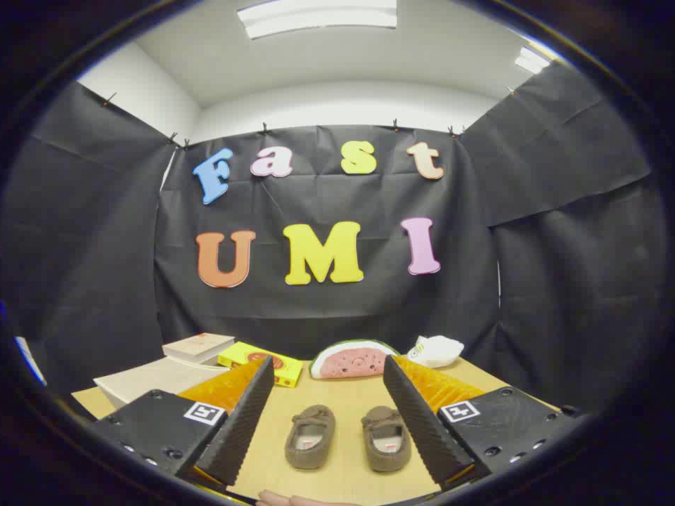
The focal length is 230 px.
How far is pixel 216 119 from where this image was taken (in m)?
1.365

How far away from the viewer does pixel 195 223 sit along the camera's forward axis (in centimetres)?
110.1

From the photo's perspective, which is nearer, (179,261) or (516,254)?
(516,254)

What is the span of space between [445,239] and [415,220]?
0.185 m

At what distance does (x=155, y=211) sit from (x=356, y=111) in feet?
4.969

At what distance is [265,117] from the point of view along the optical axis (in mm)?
1311

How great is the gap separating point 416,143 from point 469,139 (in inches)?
14.76

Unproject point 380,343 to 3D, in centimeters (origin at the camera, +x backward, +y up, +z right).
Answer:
(-65.9, -32.8, 13.8)

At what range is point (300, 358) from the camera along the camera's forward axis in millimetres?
914

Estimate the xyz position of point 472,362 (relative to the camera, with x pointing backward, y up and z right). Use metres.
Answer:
(-0.860, -0.633, 0.685)

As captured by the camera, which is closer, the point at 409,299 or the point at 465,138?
the point at 409,299

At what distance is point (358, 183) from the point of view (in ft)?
3.617

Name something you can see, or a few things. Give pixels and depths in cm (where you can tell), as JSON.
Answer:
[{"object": "wooden table", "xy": [342, 393], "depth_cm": 52.4}, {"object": "yellow packet", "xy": [285, 371], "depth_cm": 60.3}, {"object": "watermelon-slice cushion", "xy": [353, 360], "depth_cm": 62.3}, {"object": "pale storage box", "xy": [159, 376]}, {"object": "small book", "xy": [198, 346], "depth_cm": 61.1}]

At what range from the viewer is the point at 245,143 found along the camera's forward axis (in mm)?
1190

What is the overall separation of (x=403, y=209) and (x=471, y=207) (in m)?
0.387

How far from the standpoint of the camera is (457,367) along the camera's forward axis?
1.941 ft

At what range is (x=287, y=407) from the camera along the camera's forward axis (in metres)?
0.434

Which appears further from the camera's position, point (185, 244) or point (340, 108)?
point (340, 108)
